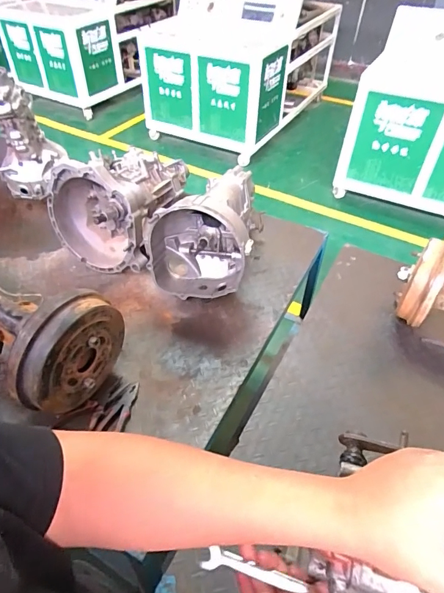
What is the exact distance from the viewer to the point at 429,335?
3.597 ft

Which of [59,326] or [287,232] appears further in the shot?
[287,232]

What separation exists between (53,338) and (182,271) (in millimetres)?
583

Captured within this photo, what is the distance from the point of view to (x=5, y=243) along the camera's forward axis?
1.30m

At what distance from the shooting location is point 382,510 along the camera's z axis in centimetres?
29.9

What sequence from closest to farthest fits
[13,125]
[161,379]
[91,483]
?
1. [91,483]
2. [161,379]
3. [13,125]

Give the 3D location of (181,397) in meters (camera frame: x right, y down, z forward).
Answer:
(-0.097, 0.236, 0.935)

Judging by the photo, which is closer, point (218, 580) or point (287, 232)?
point (218, 580)

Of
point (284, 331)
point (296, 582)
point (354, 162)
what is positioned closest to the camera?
point (296, 582)

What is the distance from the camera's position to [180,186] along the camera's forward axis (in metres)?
1.44

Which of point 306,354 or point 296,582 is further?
point 306,354

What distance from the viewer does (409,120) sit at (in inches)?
91.03

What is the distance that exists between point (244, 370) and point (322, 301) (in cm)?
35.3

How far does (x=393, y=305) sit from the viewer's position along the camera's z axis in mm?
1179

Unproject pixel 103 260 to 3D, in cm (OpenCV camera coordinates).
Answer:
(-38.5, -11.9, 126.6)

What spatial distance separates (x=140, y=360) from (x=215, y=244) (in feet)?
1.29

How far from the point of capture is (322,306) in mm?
1176

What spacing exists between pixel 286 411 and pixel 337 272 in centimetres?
52.0

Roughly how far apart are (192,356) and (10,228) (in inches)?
34.88

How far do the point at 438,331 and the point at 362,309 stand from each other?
20.0cm

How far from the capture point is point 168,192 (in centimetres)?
139.7

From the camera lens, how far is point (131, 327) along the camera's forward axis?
3.677 ft

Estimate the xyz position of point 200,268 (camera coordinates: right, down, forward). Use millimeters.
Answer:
(-67, -89, 1217)
